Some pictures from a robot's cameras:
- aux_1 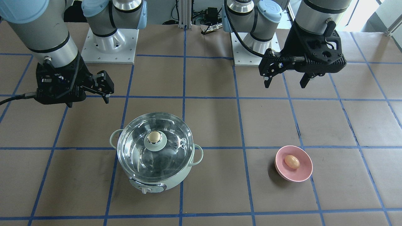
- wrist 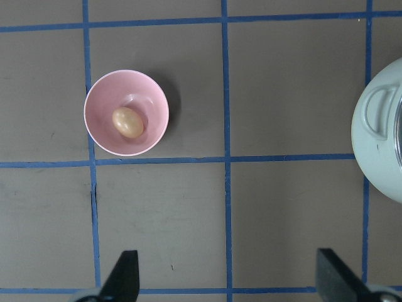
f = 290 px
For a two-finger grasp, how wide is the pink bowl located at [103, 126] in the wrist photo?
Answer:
5.3 inches
